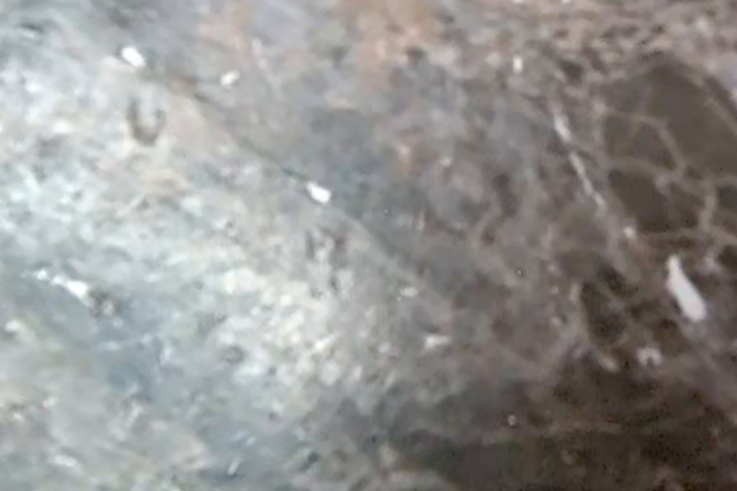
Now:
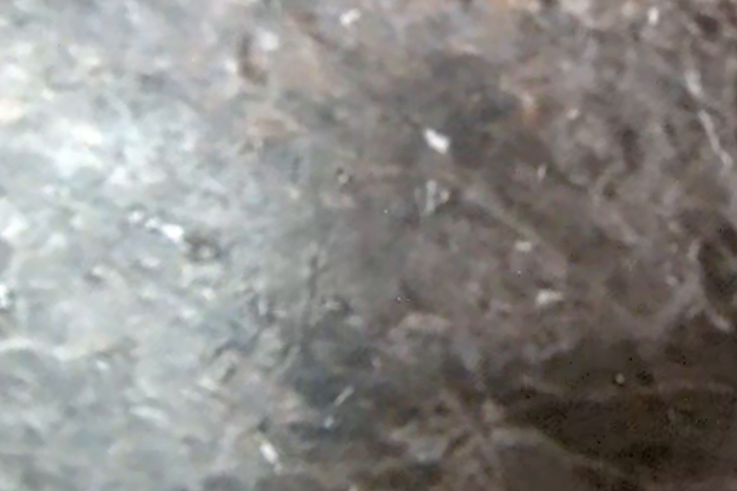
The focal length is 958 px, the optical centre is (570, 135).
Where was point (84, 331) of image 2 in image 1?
[0, 384]
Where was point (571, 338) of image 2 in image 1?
[461, 381]
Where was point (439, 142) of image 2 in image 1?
[321, 194]
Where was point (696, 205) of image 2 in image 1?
[573, 246]
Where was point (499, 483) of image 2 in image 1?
out of view
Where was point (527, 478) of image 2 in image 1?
out of view
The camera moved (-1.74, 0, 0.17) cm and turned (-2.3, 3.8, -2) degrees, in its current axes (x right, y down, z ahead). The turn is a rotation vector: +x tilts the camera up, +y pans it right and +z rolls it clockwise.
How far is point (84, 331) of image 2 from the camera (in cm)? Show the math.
In image 1: (0, 384)
Lens distortion: small, but non-square pixels can throw off triangulation
Depth by eye ≈ 8.8 cm
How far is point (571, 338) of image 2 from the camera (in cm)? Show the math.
In image 1: (461, 381)
Lens distortion: small, but non-square pixels can throw off triangulation
Depth by eye ≈ 9.0 cm
